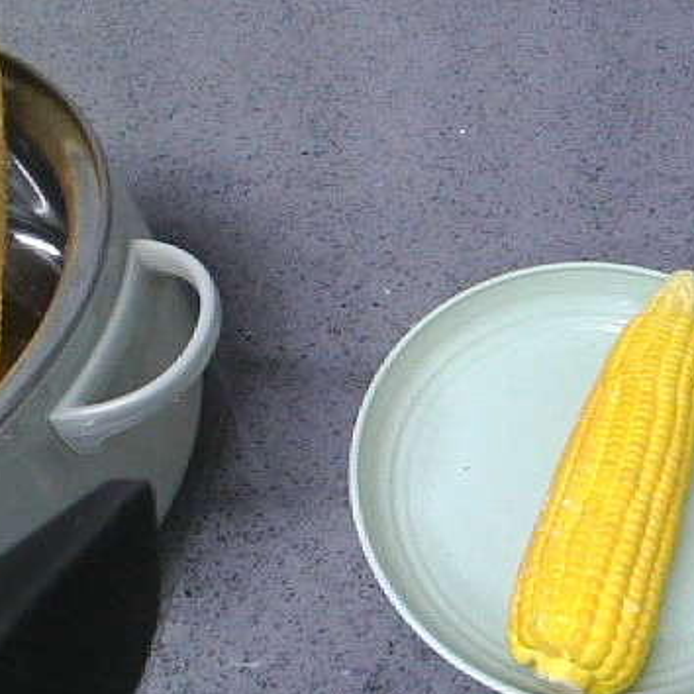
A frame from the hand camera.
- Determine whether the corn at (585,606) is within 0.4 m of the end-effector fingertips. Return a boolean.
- true
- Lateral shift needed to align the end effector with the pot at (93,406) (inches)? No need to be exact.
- Close to 4 in to the left.
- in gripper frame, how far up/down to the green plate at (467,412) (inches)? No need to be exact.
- Shift 5 in down.
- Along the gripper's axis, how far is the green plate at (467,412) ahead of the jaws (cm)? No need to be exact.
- Roughly 27 cm.
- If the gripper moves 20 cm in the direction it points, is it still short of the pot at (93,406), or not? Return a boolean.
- false
